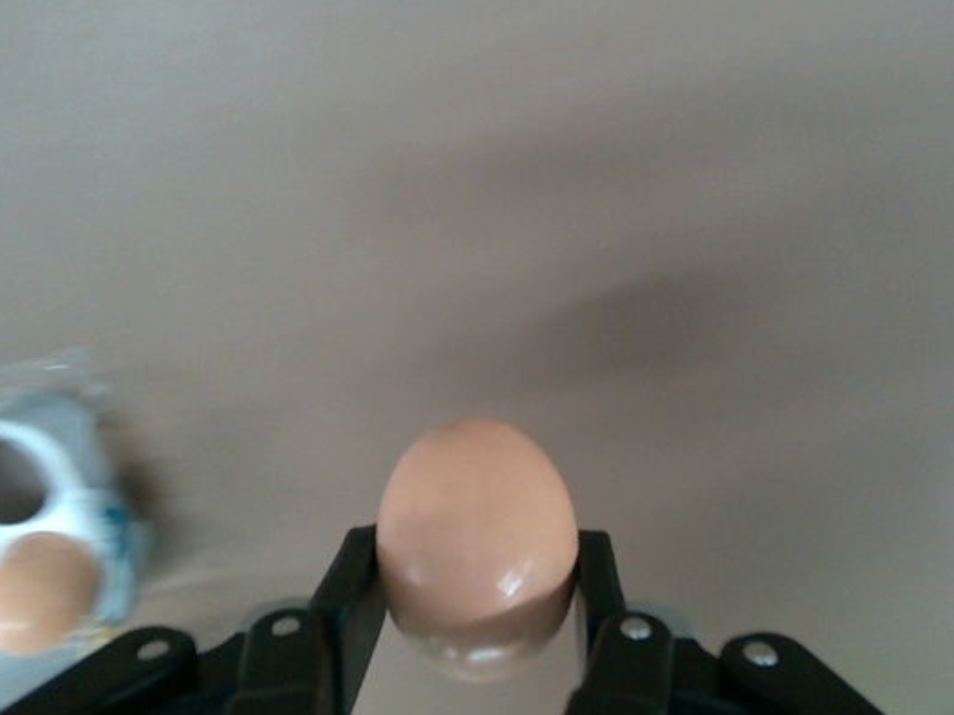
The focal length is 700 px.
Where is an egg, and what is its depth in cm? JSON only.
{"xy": [477, 529], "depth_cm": 14.1}
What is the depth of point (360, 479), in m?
0.313
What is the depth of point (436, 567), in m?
0.139
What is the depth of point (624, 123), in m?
0.282
